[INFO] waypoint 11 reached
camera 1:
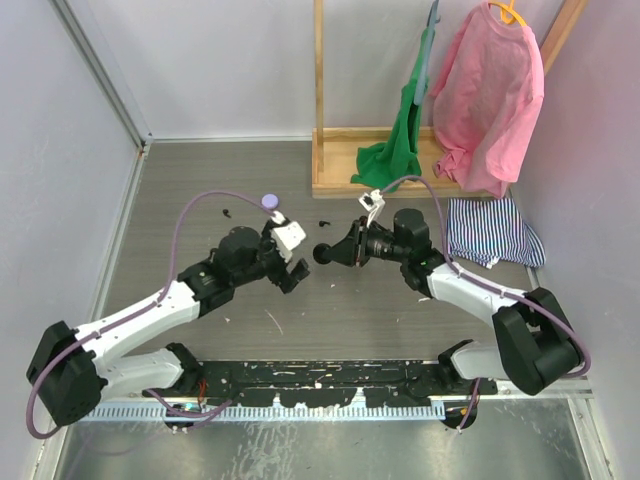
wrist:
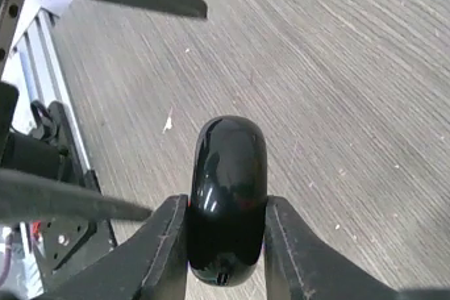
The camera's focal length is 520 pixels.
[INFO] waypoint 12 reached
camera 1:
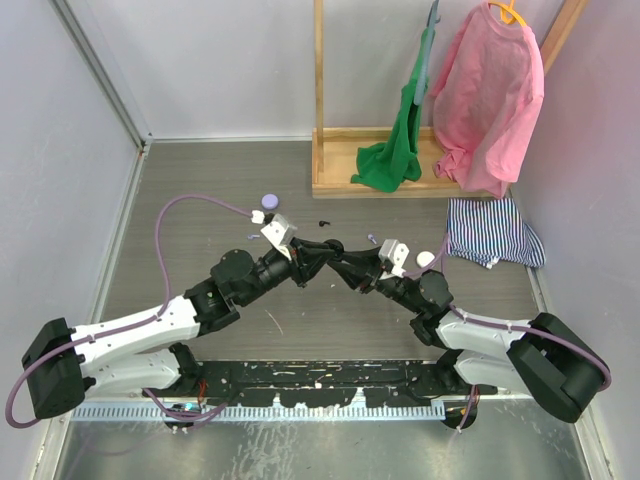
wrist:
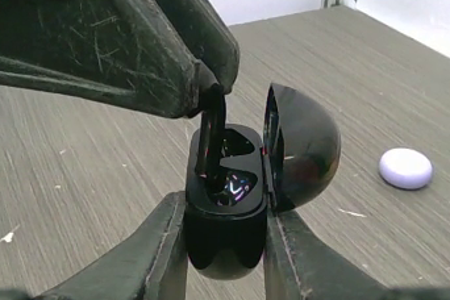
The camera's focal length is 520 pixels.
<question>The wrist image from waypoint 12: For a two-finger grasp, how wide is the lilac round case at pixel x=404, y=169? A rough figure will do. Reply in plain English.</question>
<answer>The true width of the lilac round case at pixel x=404, y=169 is 5 centimetres.</answer>
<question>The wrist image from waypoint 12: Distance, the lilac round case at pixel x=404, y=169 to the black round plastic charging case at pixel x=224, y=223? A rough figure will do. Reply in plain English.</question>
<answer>The vector from the lilac round case at pixel x=404, y=169 to the black round plastic charging case at pixel x=224, y=223 has a length of 39 centimetres.</answer>
